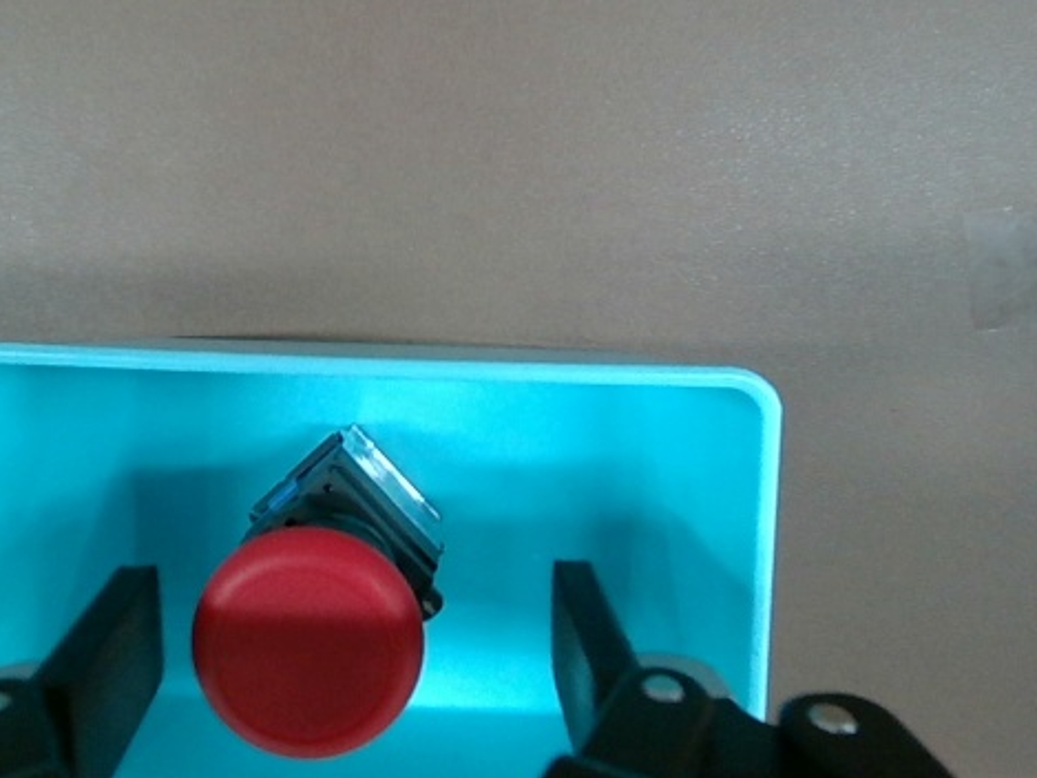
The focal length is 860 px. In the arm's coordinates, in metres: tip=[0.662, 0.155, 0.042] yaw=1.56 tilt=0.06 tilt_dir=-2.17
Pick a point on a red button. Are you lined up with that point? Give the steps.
Red button: at (308, 644)
Spot straight below the gripper: (357, 598)
Error right in the image ≈ -0.005 m
Error up in the image ≈ 0.004 m
Image right, in the arm's axes = (cos(yaw), sin(yaw)) = (cos(1.56), sin(1.56)) = (0.011, 1.000)
Image up, in the arm's axes = (-sin(yaw), cos(yaw)) = (-1.000, 0.011)
Move = error right × image right + error up × image up = -0.005 × (0.011, 1.000) + 0.004 × (-1.000, 0.011) = (-0.004, -0.005) m
Goal = tip + move = (0.662, 0.155) + (-0.004, -0.005) = (0.658, 0.150) m
Length of the move = √((-0.004)² + (-0.005)²) = 0.006 m
Lined up (within 0.02 m)? 0.006 < 0.02, so yes
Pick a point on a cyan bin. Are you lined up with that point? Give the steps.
Cyan bin: at (32, 465)
Spot straight below the gripper: (357, 598)
Error right in the image ≈ -0.065 m
Error up in the image ≈ 0.025 m
Image right, in the arm's axes = (cos(yaw), sin(yaw)) = (cos(1.56), sin(1.56)) = (0.011, 1.000)
Image up, in the arm's axes = (-sin(yaw), cos(yaw)) = (-1.000, 0.011)
Move = error right × image right + error up × image up = -0.065 × (0.011, 1.000) + 0.025 × (-1.000, 0.011) = (-0.026, -0.065) m
Goal = tip + move = (0.662, 0.155) + (-0.026, -0.065) = (0.636, 0.090) m
Length of the move = √((-0.026)² + (-0.065)²) = 0.070 m
Lined up (within 0.02 m)? 0.070 ≥ 0.02, so no
